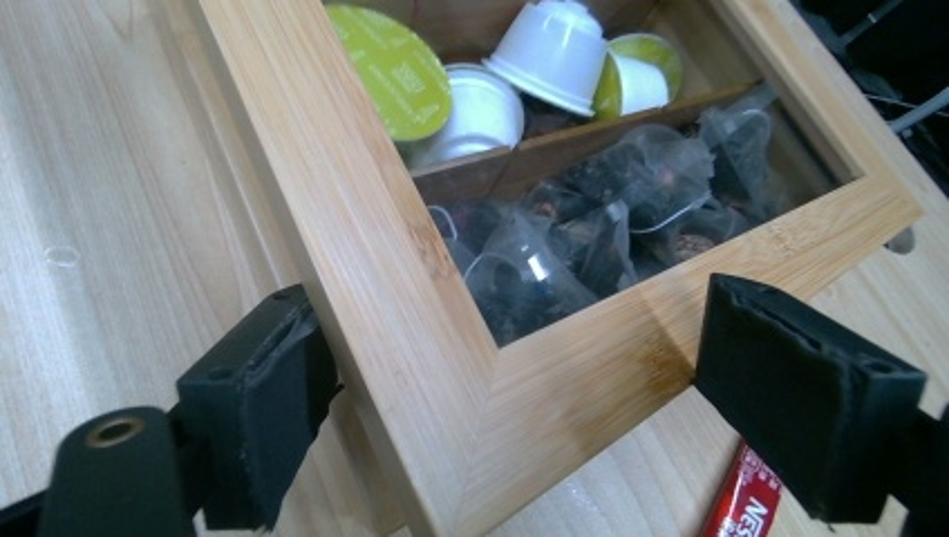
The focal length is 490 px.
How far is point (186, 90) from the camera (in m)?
0.202
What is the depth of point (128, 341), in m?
0.162
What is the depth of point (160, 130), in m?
0.193
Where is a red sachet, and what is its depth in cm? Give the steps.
Position in the image: (744, 513)
Endpoints: (721, 488), (774, 511)
Span in pixels = √((774 - 721)² + (511 - 488)²) = 58 px
True span ≈ 2.4 cm
Depth = focal length × true span / span in pixels = 490 × 2.4 / 58 = 20.3 cm
